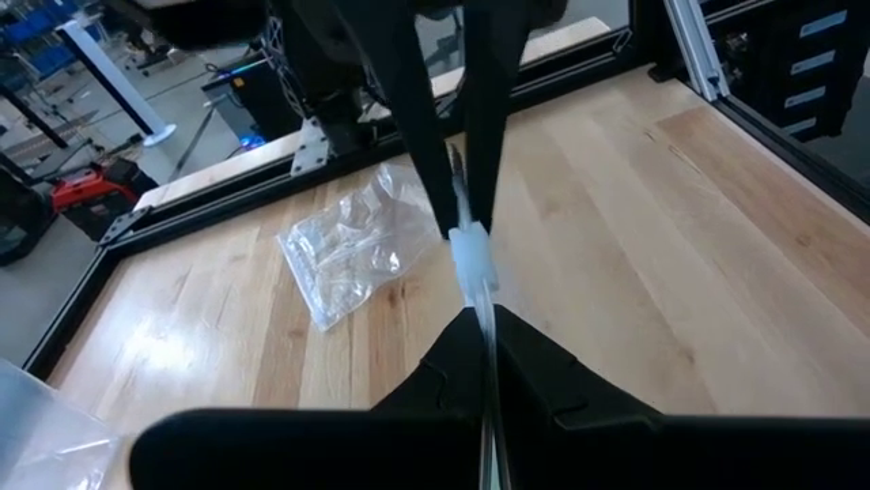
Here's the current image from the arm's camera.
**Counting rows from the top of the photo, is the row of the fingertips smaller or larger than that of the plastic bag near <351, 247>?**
Larger.

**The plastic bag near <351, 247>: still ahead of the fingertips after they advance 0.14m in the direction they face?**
Yes.

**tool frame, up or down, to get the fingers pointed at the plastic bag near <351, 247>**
Down.

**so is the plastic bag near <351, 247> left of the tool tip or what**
Yes.

